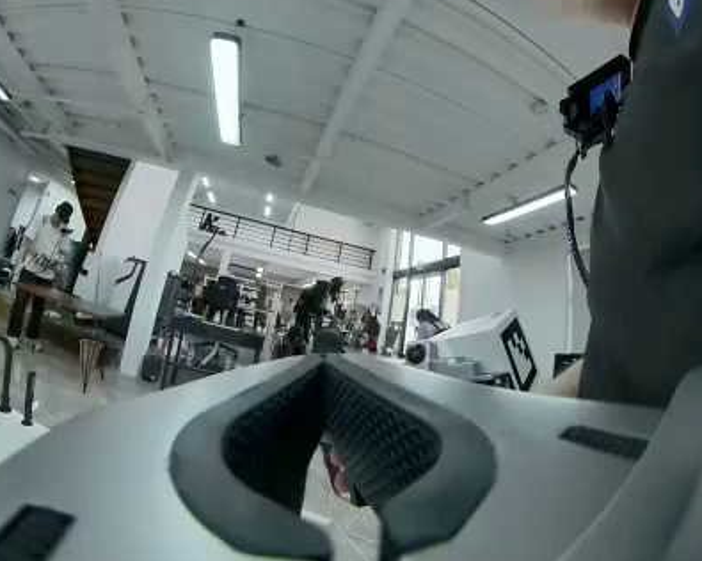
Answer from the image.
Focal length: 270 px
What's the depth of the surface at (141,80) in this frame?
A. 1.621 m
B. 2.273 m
A

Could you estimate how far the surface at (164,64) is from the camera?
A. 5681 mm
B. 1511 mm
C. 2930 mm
B

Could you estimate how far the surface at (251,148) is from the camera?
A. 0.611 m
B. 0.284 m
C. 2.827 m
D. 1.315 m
C

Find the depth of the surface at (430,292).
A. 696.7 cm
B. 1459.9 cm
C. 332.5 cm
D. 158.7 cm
A

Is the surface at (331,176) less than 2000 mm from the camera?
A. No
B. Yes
A

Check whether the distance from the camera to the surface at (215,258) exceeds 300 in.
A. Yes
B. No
B

